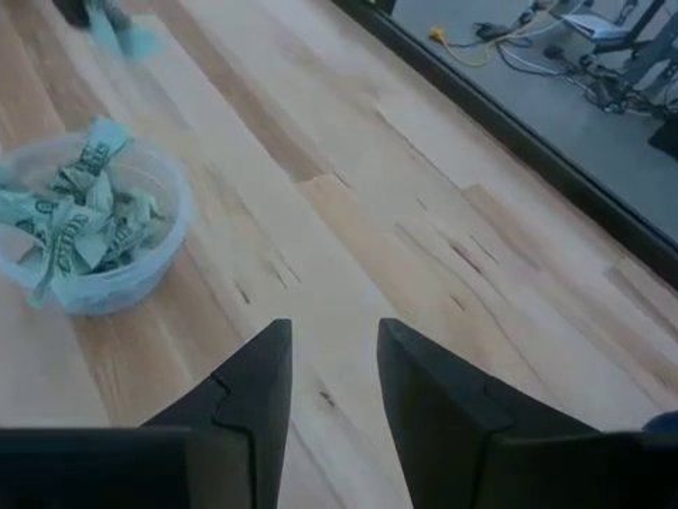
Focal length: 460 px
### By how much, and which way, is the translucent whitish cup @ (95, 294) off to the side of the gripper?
102mm left, roughly.

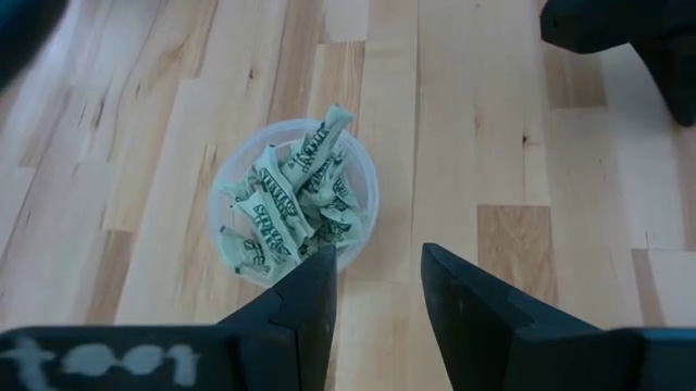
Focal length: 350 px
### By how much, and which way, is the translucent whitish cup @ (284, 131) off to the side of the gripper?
53mm left, roughly.

